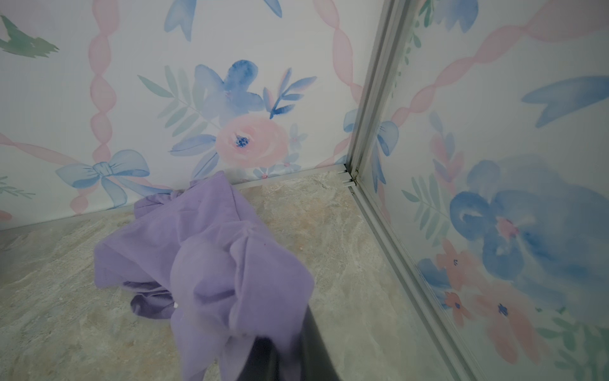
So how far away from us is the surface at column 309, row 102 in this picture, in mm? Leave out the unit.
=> 398
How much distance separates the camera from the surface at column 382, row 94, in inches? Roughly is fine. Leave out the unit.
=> 15
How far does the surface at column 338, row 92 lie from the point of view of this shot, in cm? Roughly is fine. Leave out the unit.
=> 40
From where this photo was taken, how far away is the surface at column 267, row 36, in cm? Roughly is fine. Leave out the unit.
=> 31
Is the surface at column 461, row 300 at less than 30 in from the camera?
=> yes
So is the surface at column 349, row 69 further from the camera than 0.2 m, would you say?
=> yes
